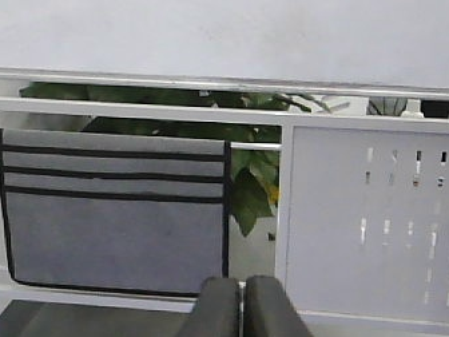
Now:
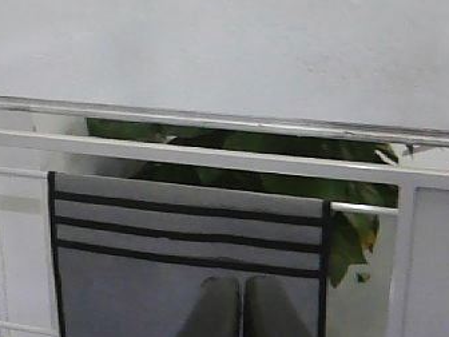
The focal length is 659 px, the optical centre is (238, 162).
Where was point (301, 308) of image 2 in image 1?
[210, 228]
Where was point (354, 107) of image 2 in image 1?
[244, 66]
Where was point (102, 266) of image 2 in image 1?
[45, 206]
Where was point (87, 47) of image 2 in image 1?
[28, 23]
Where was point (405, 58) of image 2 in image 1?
[280, 27]
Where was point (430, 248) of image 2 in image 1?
[306, 173]
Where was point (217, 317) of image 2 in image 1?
on the gripper
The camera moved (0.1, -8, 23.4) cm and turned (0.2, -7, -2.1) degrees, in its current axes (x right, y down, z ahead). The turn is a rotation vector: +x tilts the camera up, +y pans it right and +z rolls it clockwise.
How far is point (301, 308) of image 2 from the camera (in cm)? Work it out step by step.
In image 1: (210, 228)
Lens distortion: small
Corrected for the turn = (210, 228) rotated by (-0.2, 7, 2.1) degrees = (288, 231)
Shift in y = 231 - 308 = -77 px
Pixels from centre = 231 - 162 = 69 px
Depth = (focal length * move down - pixels from centre * move ahead) / shift = (659 * (-8) - 69 * 23.4) / (-77) = (-5272 - 1614.6) / (-77) = -6886.6 / (-77) = 89.4 cm
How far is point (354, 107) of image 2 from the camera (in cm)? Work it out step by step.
In image 1: (244, 66)
Lens distortion: small
Corrected for the turn = (244, 66) rotated by (-0.2, 7, 2.1) degrees = (328, 69)
Shift in y = 69 - 107 = -38 px
Pixels from centre = 69 - 162 = -93 px
Depth = (focal length * move down - pixels from centre * move ahead) / shift = (659 * (-8) - (-93) * 23.4) / (-38) = (-5272 - (-2176.2)) / (-38) = -3095.8 / (-38) = 81.5 cm
